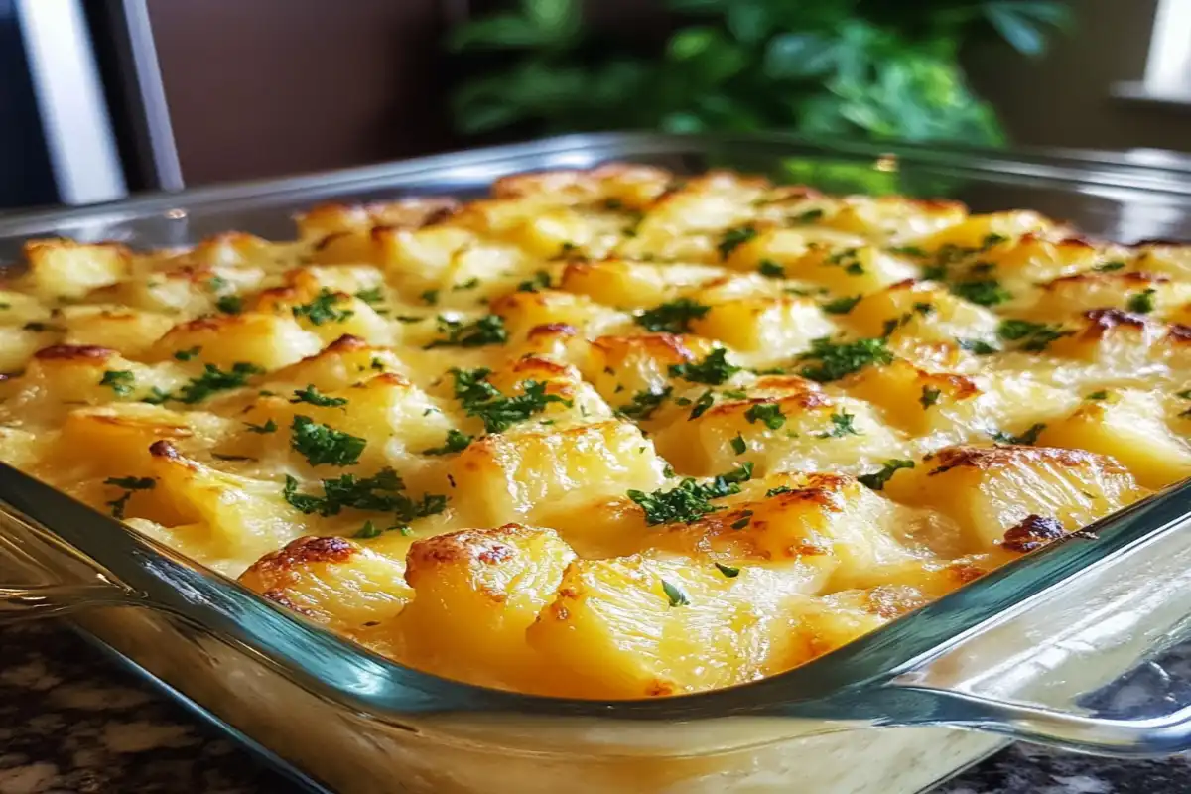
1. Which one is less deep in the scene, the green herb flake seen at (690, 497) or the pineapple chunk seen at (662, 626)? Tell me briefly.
That would be the pineapple chunk.
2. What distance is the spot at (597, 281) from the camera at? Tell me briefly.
About 41.9 cm from the camera.
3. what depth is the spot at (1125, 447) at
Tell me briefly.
Approximately 32.2 cm.
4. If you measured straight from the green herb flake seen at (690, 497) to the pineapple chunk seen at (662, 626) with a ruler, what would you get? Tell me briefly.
Approximately 5.1 cm.
